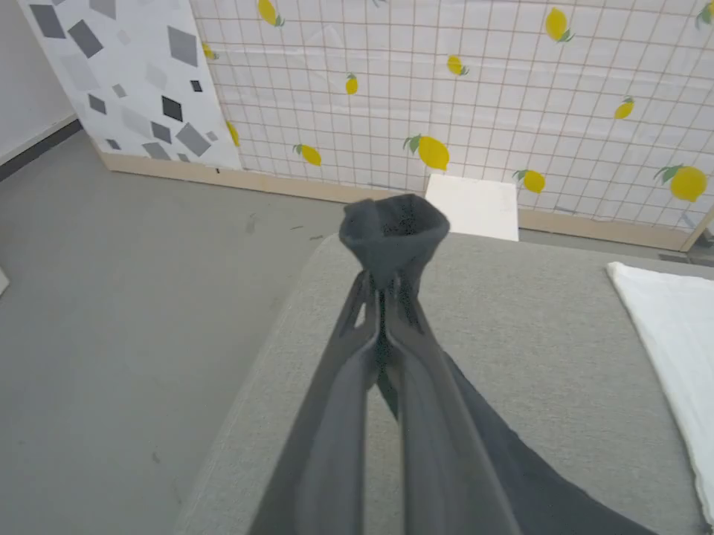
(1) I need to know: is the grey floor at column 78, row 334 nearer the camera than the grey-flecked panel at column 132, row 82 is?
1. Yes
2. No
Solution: 1
